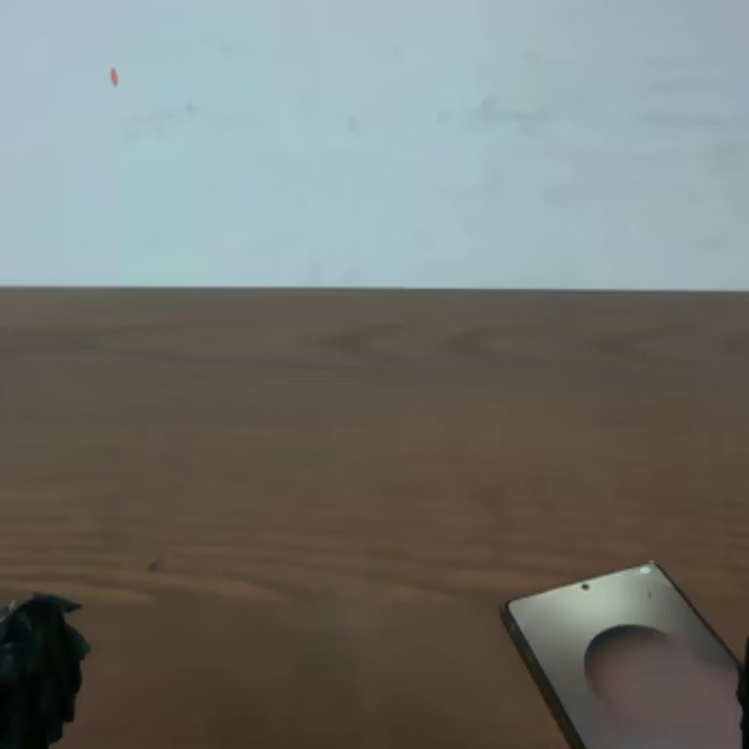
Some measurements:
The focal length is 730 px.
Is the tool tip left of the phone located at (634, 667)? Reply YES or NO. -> YES
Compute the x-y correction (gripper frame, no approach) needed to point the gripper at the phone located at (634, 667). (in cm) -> 8.9 right / 14.9 down
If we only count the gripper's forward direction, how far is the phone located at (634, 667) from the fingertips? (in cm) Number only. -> 13.9
